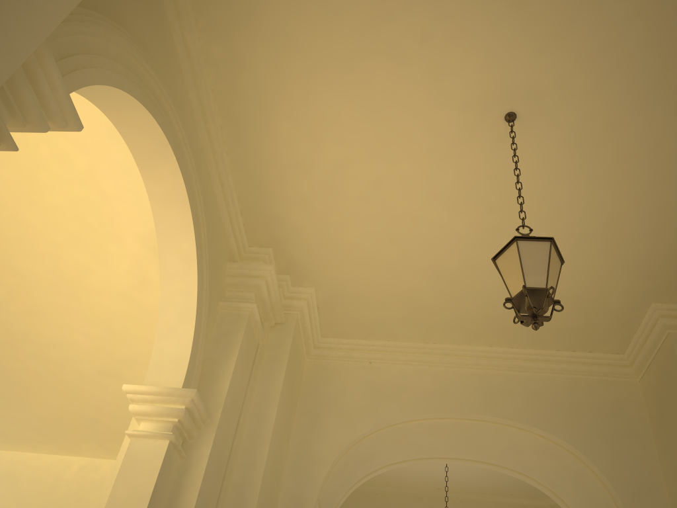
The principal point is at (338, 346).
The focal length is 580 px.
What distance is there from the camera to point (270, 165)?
236 inches

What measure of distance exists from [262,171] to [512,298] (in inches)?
130

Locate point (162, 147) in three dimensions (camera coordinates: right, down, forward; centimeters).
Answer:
(-144, -163, 475)

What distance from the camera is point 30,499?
11987 millimetres

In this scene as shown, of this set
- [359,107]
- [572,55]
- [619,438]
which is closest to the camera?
[572,55]

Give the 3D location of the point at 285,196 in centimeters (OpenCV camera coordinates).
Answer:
(-57, -163, 629)

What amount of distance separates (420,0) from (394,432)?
5.01m

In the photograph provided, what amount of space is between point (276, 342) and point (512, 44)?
402 centimetres

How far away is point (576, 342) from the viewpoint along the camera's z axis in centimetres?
759

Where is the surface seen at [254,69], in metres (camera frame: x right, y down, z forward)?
(-0.75, -2.49, 5.22)

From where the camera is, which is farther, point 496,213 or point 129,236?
point 129,236

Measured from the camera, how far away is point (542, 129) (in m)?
5.35

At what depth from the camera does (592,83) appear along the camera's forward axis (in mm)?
4970

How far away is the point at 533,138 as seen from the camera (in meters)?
5.43

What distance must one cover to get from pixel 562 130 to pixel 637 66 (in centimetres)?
75

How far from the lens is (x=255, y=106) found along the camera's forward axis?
551 cm

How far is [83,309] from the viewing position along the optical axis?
8437 millimetres

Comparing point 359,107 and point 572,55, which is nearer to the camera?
point 572,55

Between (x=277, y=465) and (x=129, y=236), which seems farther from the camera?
(x=129, y=236)

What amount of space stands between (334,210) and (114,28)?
3.00m

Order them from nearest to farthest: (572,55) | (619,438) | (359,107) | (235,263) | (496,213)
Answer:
(572,55) → (359,107) → (496,213) → (235,263) → (619,438)

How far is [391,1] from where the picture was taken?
4.65 m

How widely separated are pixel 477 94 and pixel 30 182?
16.6 ft
